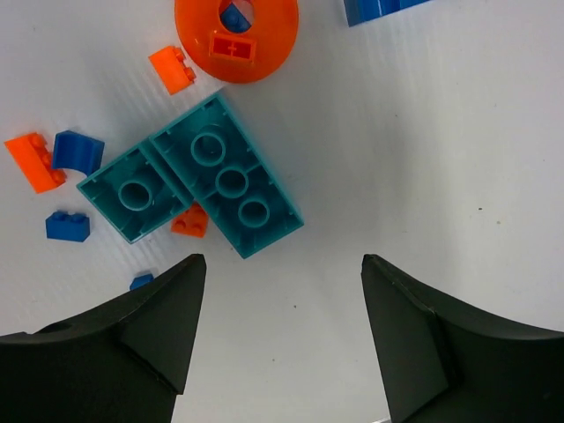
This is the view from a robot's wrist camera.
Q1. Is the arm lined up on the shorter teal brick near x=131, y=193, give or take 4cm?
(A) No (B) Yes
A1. (A)

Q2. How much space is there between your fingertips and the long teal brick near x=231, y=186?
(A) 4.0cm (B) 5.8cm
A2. (A)

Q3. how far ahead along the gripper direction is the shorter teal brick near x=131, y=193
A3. 1.9cm

